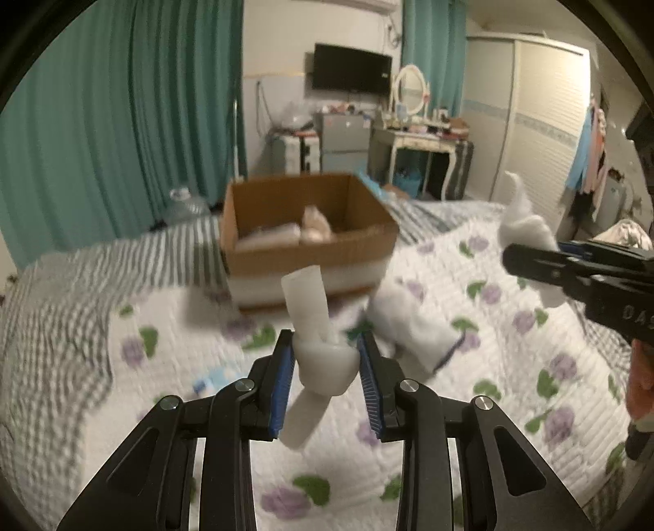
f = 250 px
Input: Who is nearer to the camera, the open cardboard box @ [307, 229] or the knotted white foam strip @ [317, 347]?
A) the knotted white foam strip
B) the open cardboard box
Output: A) the knotted white foam strip
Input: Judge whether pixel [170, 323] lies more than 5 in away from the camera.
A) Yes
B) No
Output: A) Yes
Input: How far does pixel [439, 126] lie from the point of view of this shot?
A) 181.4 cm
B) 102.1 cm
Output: A) 181.4 cm
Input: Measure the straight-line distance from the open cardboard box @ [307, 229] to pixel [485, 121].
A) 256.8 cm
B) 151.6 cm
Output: A) 256.8 cm
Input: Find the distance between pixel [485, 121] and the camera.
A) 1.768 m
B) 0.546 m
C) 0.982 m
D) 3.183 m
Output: A) 1.768 m
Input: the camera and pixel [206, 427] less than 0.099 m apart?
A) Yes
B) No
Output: A) Yes
